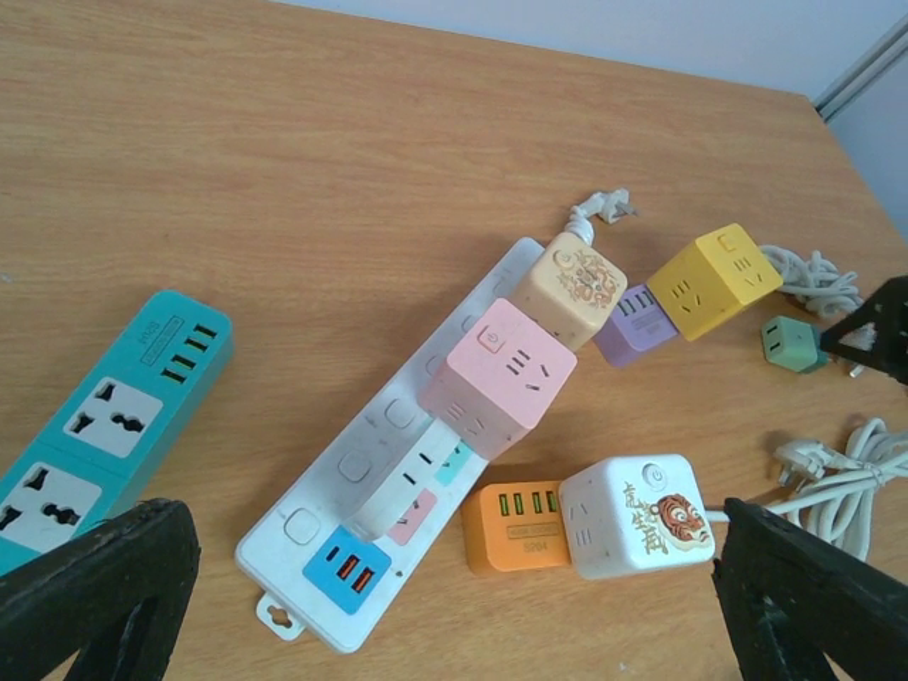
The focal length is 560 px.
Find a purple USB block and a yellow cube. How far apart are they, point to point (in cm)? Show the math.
Purple USB block: at (639, 327), depth: about 42.2 cm
Yellow cube: at (720, 273), depth: about 38.6 cm
Difference in the image plane: about 5.8 cm
Depth difference = 42.2 - 38.6 = 3.6 cm
Straight-line distance = sqrt(difference in the image plane^2 + depth difference^2) = sqrt(5.8^2 + 3.6^2) = 6.8 cm
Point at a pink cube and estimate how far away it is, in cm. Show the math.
Position in the image: (500, 379)
Edges: (456, 347), (541, 416)
Size in pixels = sqrt((541 - 456)^2 + (416 - 347)^2) = 109 px
Actual size: about 5.7 cm
Depth = focal length * actual size / size in pixels = 560 * 5.7 / 109 = 29.3 cm
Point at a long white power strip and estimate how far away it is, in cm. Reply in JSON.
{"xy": [335, 582], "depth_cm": 27.5}
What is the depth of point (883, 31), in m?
0.711
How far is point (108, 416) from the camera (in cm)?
27.8
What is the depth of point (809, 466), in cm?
41.4
